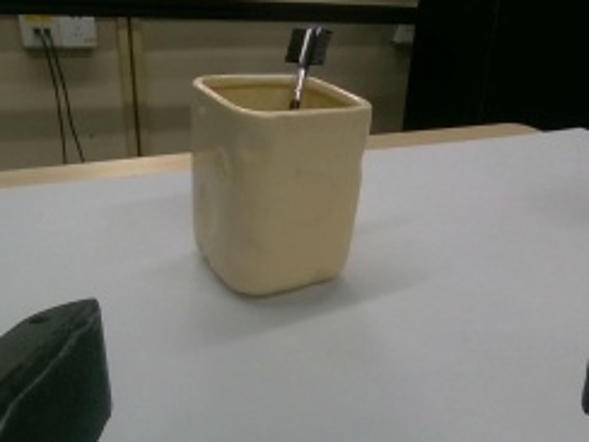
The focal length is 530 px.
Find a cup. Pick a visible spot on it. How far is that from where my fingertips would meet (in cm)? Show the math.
Where the fingertips would meet: at (339, 319), depth: about 11.4 cm
Cup: at (276, 179), depth: about 26.3 cm
Ahead = object depth - fingertip depth = 26.3 - 11.4 = 14.9 cm
Right of the fingertips: about -1.9 cm
Down from the fingertips: about -6.0 cm
Distance = sqrt(ahead^2 + right^2 + down^2) = sqrt(14.9^2 + (-1.9)^2 + (-6.0)^2) = 16.2 cm
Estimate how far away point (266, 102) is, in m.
0.323
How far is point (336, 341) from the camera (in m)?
0.281
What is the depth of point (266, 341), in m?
0.277
